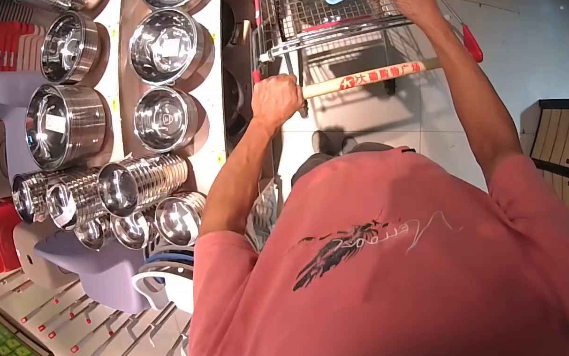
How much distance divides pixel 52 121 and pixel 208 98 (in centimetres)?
41.3

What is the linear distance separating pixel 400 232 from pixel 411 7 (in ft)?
1.047

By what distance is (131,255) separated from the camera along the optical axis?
0.849m

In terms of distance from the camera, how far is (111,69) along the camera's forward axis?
57.8 cm

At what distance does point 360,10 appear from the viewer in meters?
0.960

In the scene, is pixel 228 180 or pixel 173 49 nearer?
pixel 228 180

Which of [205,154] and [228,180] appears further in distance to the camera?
[205,154]

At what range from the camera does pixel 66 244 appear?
2.287 ft

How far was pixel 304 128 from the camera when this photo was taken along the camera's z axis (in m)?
1.467

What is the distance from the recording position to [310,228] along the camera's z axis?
1.200ft

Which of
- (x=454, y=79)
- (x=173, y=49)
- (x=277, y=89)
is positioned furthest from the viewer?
(x=173, y=49)

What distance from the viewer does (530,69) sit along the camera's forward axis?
47.92 inches

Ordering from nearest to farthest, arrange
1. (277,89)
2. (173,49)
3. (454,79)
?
(454,79) < (277,89) < (173,49)

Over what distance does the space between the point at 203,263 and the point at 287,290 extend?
0.448 ft

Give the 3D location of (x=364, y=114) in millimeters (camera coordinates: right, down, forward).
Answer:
(411, -322, 1410)

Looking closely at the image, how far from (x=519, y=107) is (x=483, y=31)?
1.673 ft

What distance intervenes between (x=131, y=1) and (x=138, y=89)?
0.812ft

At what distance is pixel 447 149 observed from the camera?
1399mm

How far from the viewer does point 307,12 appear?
1011 millimetres

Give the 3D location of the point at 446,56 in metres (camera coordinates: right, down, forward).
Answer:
(0.238, -0.174, 0.343)

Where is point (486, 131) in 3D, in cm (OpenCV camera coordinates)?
(29.1, -6.0, 33.5)

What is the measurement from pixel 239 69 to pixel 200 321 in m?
0.824

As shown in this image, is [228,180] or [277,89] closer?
[228,180]
